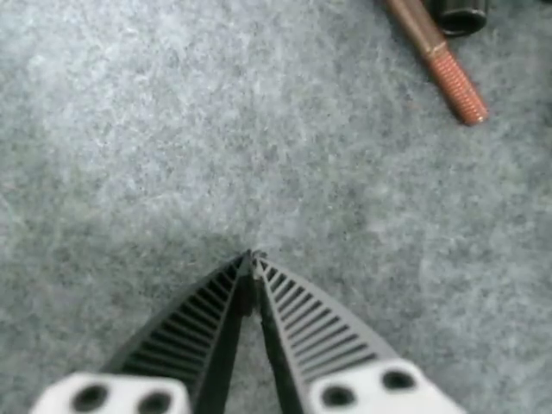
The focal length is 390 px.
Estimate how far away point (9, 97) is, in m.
0.137
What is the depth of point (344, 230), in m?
0.134
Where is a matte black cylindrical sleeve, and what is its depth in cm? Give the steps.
Pixel: (459, 17)
Endpoints: (434, 18), (486, 18)
Size in pixels = 486 - 434 = 52 px
Physical size ≈ 1.7 cm
Depth = focal length · physical size / size in pixels = 390 · 1.7 / 52 = 12.8 cm
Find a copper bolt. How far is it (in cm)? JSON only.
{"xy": [462, 97], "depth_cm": 13.1}
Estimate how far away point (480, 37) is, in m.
0.139
